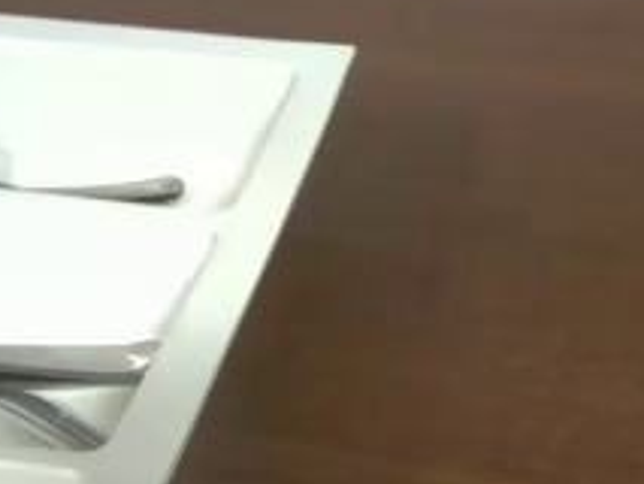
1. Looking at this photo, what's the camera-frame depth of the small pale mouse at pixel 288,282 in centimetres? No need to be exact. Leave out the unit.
Can't see any small pale mouse
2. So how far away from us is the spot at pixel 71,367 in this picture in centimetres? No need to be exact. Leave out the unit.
33
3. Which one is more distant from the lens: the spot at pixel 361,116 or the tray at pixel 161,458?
spot at pixel 361,116
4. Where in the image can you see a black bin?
Not found
